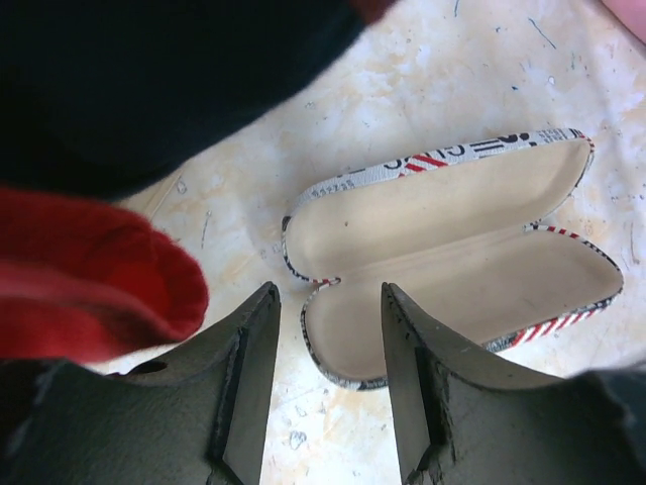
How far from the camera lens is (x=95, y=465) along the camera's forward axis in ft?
0.138

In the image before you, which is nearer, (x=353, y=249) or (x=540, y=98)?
(x=353, y=249)

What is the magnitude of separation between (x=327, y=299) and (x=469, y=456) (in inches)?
5.85

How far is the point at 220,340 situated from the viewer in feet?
0.303

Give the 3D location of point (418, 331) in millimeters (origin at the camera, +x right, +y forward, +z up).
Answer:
(22, 97, -22)

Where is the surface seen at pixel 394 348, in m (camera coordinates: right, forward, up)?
(0.020, 0.122, -0.033)

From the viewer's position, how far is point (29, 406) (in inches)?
1.31

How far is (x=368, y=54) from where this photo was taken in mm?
215

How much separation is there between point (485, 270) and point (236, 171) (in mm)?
145

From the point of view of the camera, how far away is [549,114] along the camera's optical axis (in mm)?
235

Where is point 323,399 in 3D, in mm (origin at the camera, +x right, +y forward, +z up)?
(-3, 211, -84)

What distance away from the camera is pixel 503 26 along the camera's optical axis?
0.753 ft

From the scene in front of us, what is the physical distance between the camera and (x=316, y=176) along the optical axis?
0.690ft

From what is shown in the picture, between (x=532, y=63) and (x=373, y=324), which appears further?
(x=532, y=63)

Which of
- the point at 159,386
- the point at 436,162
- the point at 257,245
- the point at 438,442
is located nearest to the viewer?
the point at 159,386

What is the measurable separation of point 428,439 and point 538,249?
0.176 metres

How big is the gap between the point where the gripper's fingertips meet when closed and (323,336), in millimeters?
45

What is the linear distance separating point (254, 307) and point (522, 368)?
2.87 inches

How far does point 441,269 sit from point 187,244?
138mm

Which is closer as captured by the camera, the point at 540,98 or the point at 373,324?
the point at 373,324

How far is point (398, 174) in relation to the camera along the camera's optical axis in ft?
0.542

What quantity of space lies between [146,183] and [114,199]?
1.7 cm

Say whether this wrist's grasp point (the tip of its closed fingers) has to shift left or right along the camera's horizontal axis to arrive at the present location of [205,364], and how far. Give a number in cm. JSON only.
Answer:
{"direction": "left", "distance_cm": 2.5}

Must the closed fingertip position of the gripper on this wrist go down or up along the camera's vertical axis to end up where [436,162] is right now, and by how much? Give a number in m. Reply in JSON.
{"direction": "up", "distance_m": 0.054}

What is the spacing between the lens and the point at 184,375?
2.65 inches

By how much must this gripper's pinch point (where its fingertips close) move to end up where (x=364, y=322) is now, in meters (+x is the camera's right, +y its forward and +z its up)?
(0.018, 0.058, -0.023)

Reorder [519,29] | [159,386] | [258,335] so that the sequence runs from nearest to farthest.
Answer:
[159,386] → [258,335] → [519,29]
